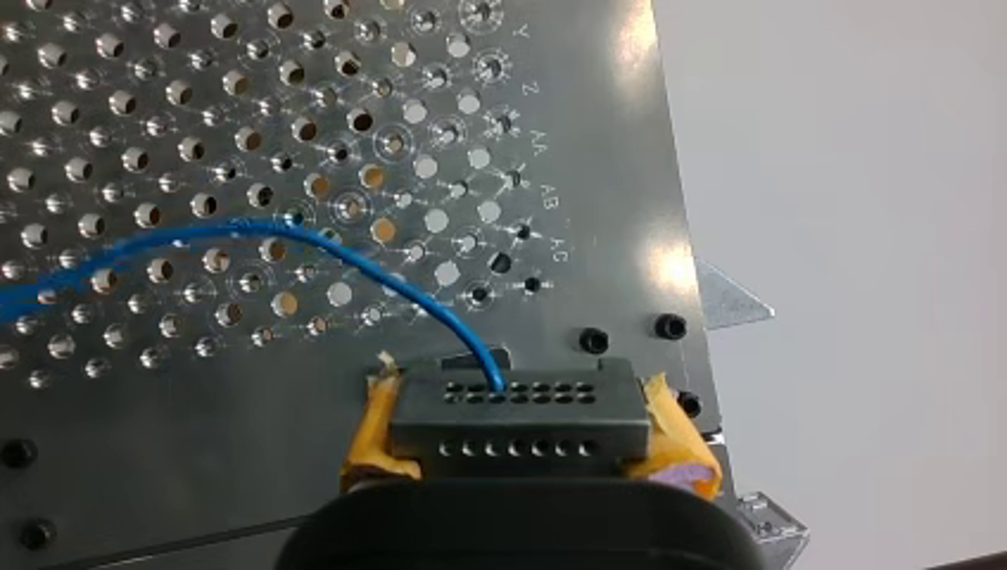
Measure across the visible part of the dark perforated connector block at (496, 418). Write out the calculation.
Physical span ≈ 3.9 cm
Edge pixels: (392, 421), (646, 416)
Apparent span = √((646 - 392)² + (421 - 416)²) = 254 px
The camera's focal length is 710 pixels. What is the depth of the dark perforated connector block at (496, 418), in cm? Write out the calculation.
Distance = focal length × physical span / apparent span = 710 × 3.9 / 254 = 10.9 cm
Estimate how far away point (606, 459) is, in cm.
11.0
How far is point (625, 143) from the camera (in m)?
0.264
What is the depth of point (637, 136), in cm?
26.4
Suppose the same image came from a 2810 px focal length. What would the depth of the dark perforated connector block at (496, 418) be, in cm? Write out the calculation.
Distance = focal length × physical span / apparent span = 2810 × 3.9 / 254 = 43.1 cm
